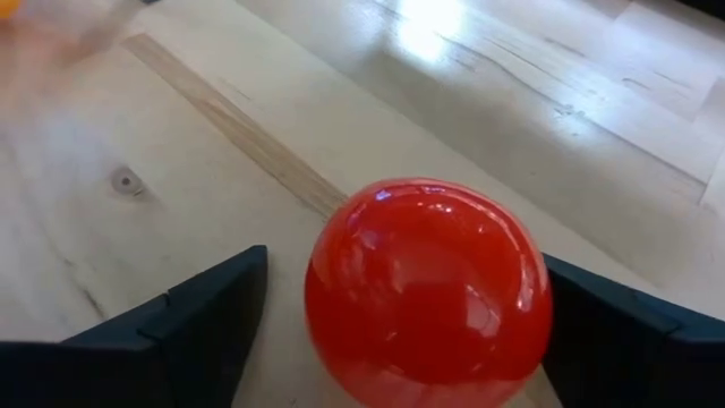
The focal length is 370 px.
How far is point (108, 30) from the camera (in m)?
0.16
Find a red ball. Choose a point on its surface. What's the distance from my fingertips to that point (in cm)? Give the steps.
Where the fingertips would meet: pixel (395, 265), depth ~ 10.9 cm
Red ball: pixel (428, 289), depth ~ 7.1 cm
Ahead = object depth - fingertip depth = 7.1 - 10.9 = -3.8 cm
Right of the fingertips ~ 0.3 cm
Down from the fingertips ~ -0.2 cm
Straight-line distance = sqrt(ahead**2 + right**2 + down**2) = sqrt((-3.8)**2 + 0.3**2 + (-0.2)**2) = 3.8 cm
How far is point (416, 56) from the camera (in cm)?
16.5
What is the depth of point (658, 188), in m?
0.14
